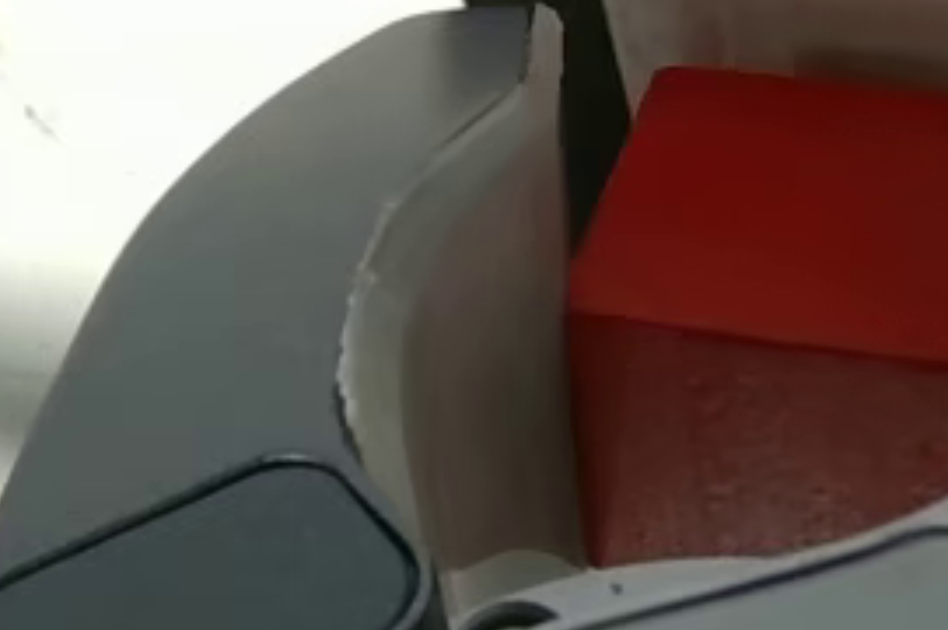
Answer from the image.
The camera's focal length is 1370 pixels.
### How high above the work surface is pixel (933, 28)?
Approx. 0.0 inches

